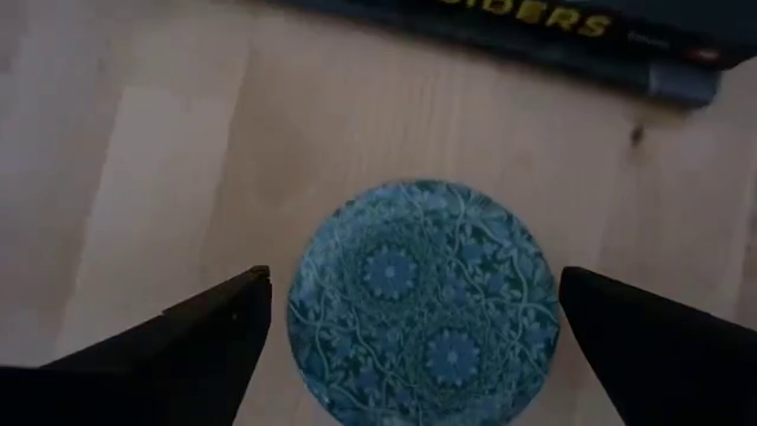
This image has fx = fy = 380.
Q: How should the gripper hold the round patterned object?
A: Gently, by its opposite sides
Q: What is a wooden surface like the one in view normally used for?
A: Putting things on
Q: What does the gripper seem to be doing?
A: It seems to be lining up its jaws around a round, flower-patterned object to grasp it.
